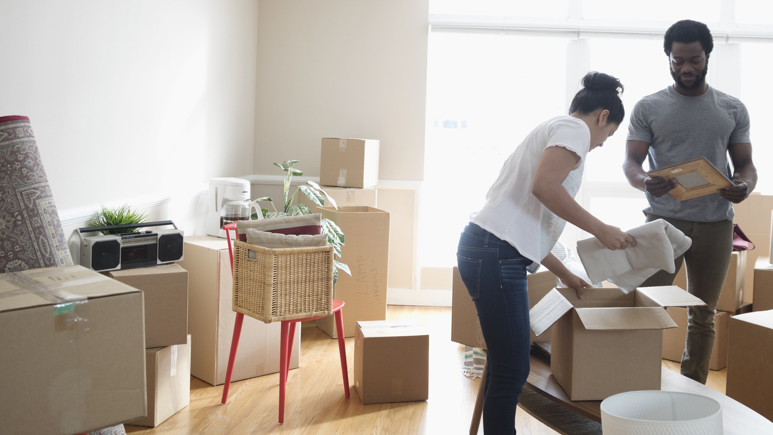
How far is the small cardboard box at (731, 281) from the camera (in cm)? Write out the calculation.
Opposite edges: (745, 250), (728, 311)
Actual size ≈ 33.7 cm
Size in pixels = sqrt((745 - 728)^2 + (311 - 250)^2) = 63 px
Focal length ≈ 700 px
Depth = focal length * actual size / size in pixels = 700 * 33.7 / 63 = 374.4 cm
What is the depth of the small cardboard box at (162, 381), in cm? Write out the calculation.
Opposite edges: (188, 335), (127, 424)
Actual size ≈ 44.2 cm
Size in pixels = sqrt((188 - 127)^2 + (424 - 335)^2) = 108 px
Depth = focal length * actual size / size in pixels = 700 * 44.2 / 108 = 286.5 cm
